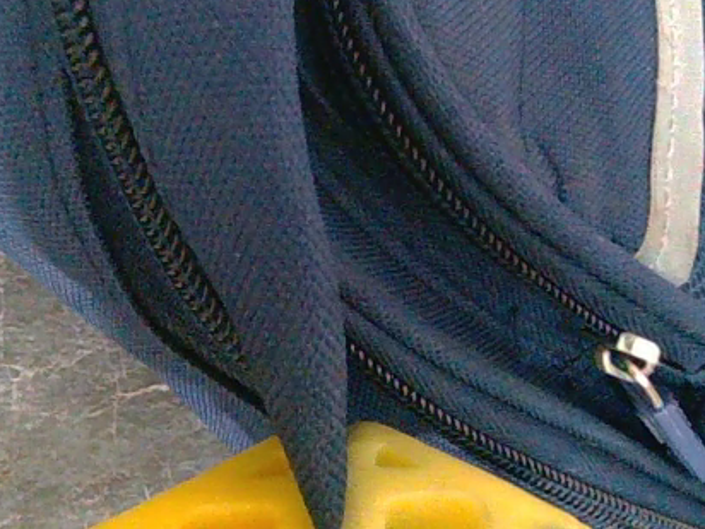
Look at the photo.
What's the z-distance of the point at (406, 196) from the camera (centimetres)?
around 10.7 cm
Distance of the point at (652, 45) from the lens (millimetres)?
around 129 mm
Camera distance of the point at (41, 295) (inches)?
around 4.6 in
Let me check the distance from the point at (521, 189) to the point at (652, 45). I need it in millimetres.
around 55 mm
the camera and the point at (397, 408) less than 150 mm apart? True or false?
true
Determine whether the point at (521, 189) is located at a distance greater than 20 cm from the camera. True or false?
false
